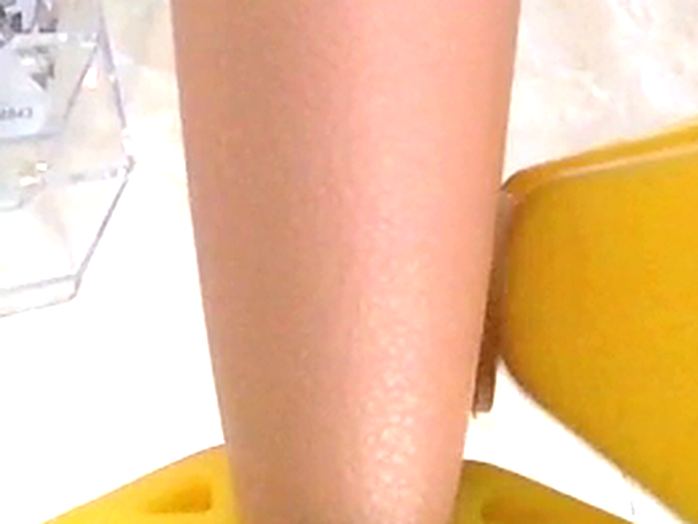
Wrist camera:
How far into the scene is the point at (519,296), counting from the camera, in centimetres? 8.1
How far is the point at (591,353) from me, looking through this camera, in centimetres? 7.4
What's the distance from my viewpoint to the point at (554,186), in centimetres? 7.9
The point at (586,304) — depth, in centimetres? 7.4
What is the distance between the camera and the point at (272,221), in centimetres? 6.1
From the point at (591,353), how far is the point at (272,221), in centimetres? 2.6
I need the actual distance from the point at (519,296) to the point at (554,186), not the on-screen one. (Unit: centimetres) 0.9
